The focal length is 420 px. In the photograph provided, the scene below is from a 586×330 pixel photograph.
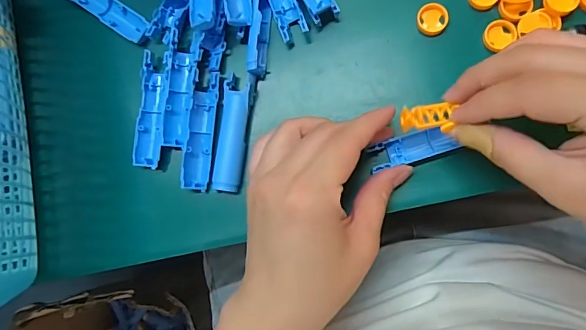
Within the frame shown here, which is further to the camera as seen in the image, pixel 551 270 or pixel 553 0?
pixel 551 270

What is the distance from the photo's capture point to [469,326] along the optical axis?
0.28 metres

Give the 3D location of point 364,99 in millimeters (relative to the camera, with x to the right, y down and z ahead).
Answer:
(48, -44, 274)

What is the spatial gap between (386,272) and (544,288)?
11.6 centimetres

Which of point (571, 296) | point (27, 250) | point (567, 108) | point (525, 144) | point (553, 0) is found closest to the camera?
point (567, 108)

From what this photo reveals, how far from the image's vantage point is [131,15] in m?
0.29

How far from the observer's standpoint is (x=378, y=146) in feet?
0.85

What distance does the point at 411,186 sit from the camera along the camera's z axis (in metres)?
0.27

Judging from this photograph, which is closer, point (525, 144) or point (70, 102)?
point (525, 144)

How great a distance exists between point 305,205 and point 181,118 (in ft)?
0.41

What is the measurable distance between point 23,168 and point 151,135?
0.08m

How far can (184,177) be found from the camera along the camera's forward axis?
27.3cm

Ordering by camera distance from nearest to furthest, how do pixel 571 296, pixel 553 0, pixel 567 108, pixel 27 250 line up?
pixel 567 108 → pixel 553 0 → pixel 27 250 → pixel 571 296

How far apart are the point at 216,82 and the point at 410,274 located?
0.20m

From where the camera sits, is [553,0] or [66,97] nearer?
[553,0]

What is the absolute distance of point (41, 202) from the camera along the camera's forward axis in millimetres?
297

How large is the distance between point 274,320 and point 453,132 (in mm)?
140

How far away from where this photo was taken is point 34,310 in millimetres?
683

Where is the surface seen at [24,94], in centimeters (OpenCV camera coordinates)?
(-18.9, -5.0, 30.1)

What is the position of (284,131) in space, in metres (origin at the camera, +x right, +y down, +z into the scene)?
(-0.005, -0.020, 0.250)

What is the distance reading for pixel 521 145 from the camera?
0.20 meters

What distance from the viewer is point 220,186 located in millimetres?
273

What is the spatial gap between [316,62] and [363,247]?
12.7 cm
